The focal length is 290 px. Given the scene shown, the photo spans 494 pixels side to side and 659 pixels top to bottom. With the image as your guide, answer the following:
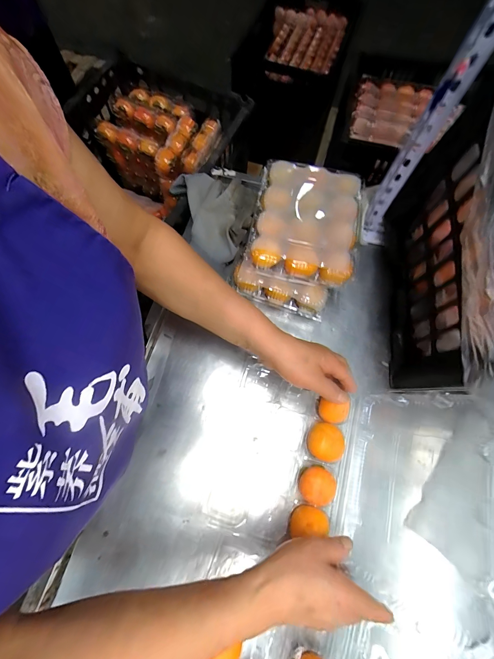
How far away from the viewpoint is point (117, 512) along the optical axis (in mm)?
379

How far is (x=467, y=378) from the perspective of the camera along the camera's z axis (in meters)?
0.289

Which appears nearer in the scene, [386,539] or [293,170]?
[386,539]

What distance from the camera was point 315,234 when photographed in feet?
1.447

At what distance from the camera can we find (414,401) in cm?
35.0

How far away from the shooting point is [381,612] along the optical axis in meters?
0.305

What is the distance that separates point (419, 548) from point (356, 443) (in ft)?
0.516

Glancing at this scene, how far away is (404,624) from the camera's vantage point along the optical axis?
364 millimetres

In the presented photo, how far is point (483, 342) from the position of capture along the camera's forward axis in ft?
0.880

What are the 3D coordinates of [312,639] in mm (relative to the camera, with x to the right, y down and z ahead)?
(77, 363, 344)

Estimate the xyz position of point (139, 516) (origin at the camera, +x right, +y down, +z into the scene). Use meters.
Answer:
(-0.141, 0.245, 0.385)

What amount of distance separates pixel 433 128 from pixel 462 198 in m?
0.103

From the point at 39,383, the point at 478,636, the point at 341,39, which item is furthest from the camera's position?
the point at 341,39

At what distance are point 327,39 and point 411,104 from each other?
70.6 centimetres

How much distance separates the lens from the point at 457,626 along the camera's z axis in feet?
1.187

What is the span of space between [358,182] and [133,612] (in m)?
0.602

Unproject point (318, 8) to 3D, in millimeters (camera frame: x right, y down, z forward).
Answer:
(287, -1280, 1169)

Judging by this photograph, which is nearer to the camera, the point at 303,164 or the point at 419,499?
the point at 419,499

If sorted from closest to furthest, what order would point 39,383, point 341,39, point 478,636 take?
point 39,383 < point 478,636 < point 341,39

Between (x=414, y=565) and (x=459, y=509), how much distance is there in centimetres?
9.5

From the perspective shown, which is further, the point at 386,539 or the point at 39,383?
the point at 386,539

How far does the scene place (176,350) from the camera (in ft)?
1.549

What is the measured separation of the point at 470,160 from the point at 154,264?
39.9 centimetres
